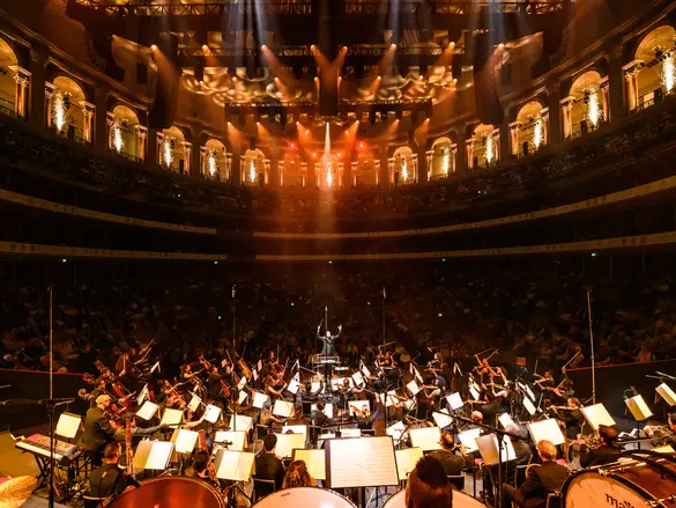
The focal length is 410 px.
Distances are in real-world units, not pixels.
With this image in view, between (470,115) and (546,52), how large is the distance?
1100cm

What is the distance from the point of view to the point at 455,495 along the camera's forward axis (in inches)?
154

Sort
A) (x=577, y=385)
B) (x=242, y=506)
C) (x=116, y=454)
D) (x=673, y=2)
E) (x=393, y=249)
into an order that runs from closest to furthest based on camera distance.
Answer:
(x=116, y=454) → (x=242, y=506) → (x=577, y=385) → (x=673, y=2) → (x=393, y=249)

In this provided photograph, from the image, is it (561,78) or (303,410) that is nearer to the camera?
(303,410)

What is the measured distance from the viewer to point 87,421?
677 centimetres

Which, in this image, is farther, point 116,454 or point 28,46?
point 28,46

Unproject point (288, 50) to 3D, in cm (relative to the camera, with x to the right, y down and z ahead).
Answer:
(-237, -969, 1967)

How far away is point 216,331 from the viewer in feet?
62.4

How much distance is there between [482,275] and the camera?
24227mm

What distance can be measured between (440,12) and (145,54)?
44.9 ft

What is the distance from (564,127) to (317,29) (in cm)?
1310

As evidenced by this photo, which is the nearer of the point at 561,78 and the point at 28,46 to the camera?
the point at 28,46

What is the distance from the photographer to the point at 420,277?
91.4ft

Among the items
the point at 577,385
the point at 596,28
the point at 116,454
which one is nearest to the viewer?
the point at 116,454

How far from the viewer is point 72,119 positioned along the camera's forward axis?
1854cm

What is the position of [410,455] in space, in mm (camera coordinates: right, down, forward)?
(992, 2745, 5651)

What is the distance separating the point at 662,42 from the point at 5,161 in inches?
919

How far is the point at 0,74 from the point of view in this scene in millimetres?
15094

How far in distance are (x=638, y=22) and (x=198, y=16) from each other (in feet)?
51.5

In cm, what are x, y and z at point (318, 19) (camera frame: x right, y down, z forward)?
(-59, -703, 1238)

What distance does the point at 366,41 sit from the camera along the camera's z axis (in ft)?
43.6

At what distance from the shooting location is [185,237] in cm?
2589

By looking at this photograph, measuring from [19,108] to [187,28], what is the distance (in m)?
7.81
